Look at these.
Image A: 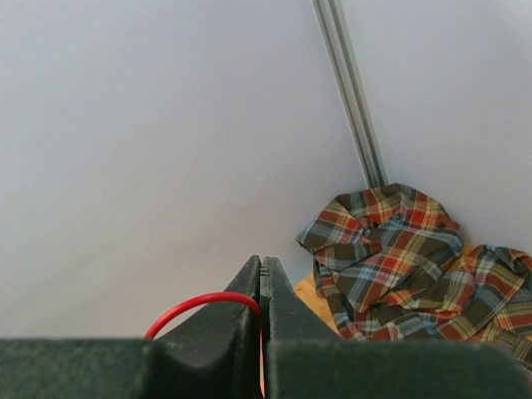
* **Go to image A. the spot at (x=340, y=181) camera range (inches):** 33.6
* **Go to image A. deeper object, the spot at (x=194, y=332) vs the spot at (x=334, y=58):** spot at (x=334, y=58)
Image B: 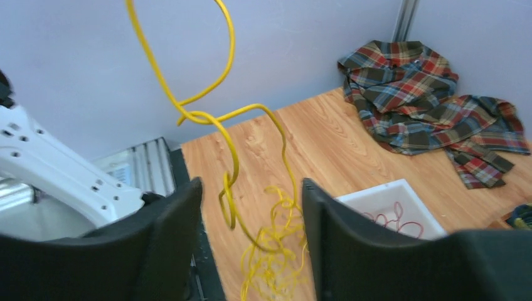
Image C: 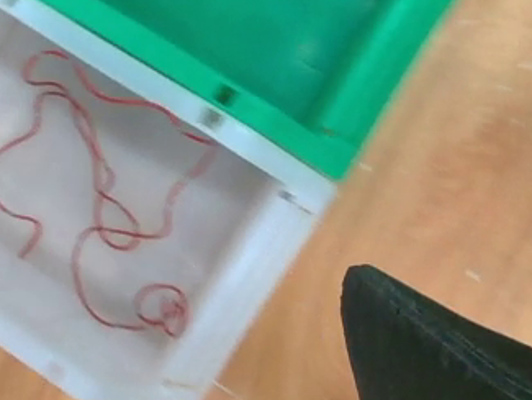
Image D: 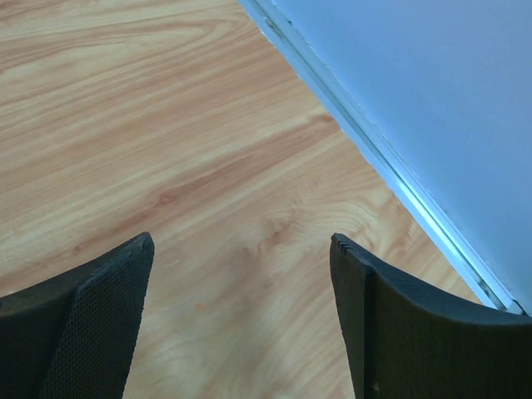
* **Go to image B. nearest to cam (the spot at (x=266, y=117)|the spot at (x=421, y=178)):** spot at (x=421, y=178)
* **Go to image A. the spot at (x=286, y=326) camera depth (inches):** 3.3
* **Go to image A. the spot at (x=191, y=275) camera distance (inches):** 30.5
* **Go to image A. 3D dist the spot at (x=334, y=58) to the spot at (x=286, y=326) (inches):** 28.0
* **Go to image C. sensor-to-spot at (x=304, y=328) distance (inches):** 13.4
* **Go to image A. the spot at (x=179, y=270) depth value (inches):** 29.9
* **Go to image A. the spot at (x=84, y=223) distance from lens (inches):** 25.9
